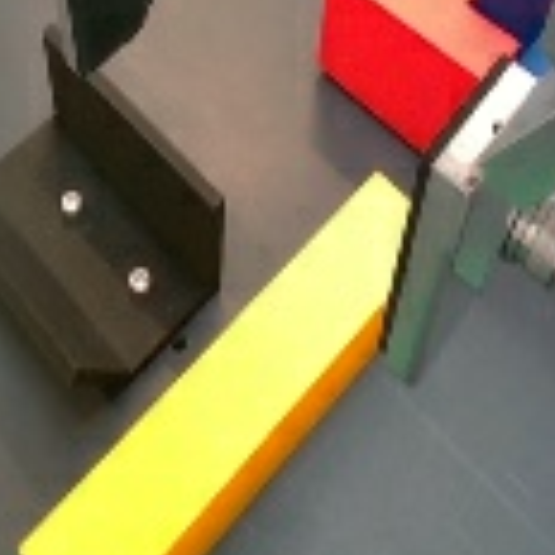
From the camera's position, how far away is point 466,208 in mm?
116

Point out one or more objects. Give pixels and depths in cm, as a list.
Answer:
- fixture (74, 246): 35.3 cm

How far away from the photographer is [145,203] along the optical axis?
1.163 feet

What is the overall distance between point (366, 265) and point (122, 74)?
0.178 metres

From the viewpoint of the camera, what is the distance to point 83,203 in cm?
36.5

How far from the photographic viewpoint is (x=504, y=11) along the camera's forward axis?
1.214 feet

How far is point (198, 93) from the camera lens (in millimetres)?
416

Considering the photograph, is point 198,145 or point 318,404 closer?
point 318,404

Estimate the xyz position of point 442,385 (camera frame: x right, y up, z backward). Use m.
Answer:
(0.073, -0.037, -0.343)

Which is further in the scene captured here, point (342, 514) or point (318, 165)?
point (318, 165)

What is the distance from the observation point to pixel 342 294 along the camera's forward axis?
31.5 centimetres

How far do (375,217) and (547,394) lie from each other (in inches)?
3.88

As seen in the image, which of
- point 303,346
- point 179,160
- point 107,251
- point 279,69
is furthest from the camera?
point 279,69

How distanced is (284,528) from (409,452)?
6.1 cm

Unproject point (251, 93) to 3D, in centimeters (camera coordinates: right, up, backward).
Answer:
(-1.5, 7.7, -41.9)

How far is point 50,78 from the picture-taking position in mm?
374

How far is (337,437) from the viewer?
0.327m

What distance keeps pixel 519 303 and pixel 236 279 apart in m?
0.135
